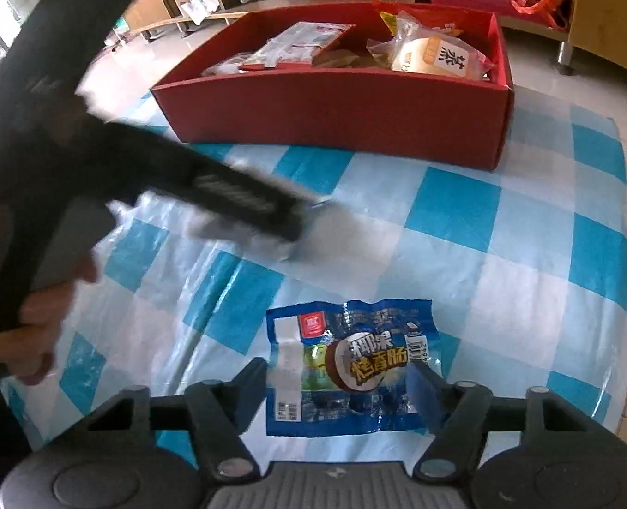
- Find the distance between the checked cloth at 494,252 and the camera. Report lengths in cm.
= 18.7
- How much more depth does the spot at 243,26 have than the spot at 551,106 (cm)?
= 9.1
- Please report the distance between the lens and the red box at 333,108. Report lengths in cm.
= 22.2
- Give me the range from the camera to the spot at 275,47. Report lengths in cm.
= 25.7
- Estimate how far from the lens the spot at 477,177 is. Report lengths in cm.
= 21.5
- What's the length of the vector from the spot at 477,177 to the red box at 333,108 (cm)?
= 11.0
- Quick one: depth of the spot at 476,218 (cm)?
= 20.1
